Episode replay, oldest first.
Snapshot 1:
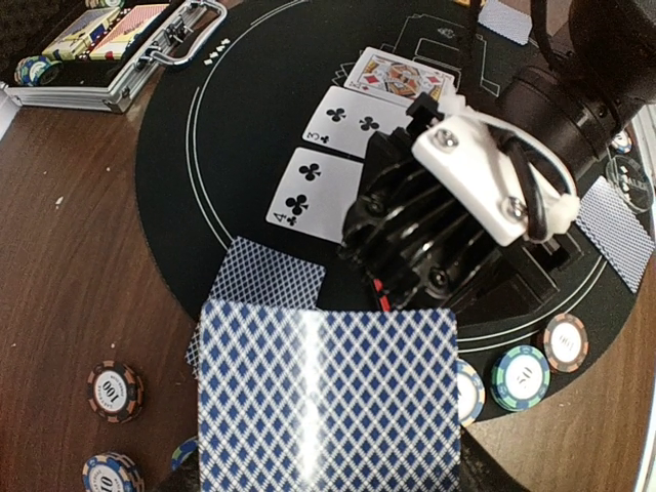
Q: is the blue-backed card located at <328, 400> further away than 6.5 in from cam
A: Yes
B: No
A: B
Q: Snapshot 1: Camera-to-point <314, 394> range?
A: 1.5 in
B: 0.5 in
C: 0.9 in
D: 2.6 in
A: D
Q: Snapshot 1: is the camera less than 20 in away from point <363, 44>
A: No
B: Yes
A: B
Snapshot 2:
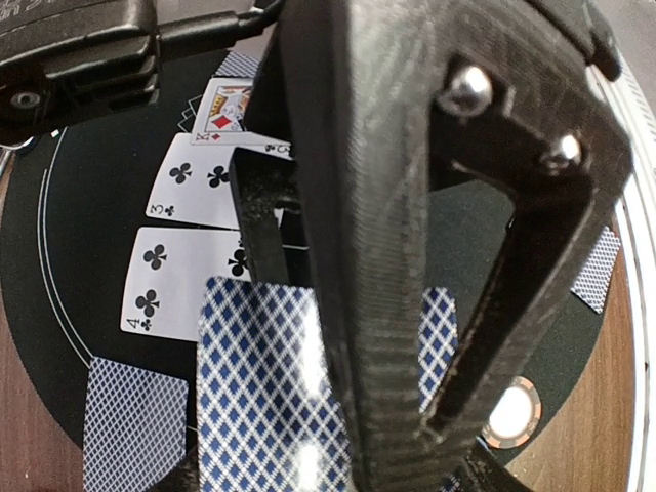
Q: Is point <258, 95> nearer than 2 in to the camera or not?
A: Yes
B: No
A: B
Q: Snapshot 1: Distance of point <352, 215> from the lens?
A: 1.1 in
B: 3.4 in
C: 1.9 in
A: B
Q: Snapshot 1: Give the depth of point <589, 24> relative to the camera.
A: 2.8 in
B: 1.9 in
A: A
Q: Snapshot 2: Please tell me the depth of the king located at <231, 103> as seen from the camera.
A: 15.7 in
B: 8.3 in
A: B
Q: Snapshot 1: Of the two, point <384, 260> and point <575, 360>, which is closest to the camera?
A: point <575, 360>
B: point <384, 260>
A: B
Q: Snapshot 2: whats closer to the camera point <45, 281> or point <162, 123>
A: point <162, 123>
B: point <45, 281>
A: B
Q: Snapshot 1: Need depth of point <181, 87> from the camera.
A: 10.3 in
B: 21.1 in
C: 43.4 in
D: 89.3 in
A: A
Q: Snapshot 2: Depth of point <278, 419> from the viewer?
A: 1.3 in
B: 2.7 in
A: B
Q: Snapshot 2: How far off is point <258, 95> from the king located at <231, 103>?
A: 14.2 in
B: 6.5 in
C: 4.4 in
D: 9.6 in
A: B
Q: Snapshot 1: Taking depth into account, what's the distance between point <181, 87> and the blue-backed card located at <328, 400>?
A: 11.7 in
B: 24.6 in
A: A
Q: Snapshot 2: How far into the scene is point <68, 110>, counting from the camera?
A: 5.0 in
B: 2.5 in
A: B
